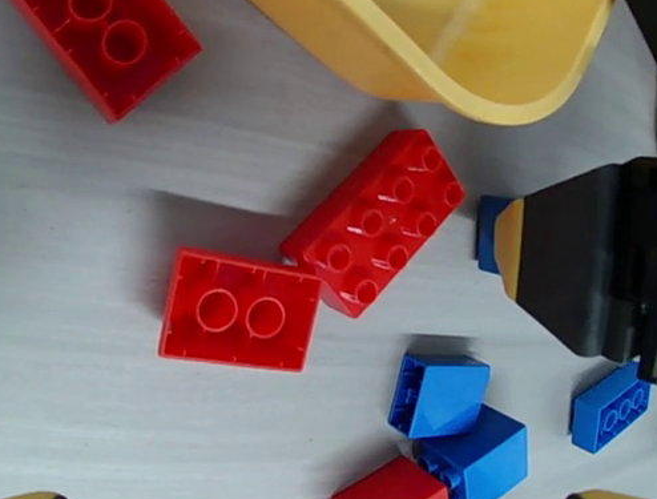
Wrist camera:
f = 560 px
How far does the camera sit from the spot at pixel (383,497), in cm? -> about 21.3 cm
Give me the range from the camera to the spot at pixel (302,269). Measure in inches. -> about 7.2 in
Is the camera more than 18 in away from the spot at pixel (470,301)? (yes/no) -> no
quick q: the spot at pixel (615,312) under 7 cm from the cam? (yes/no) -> no
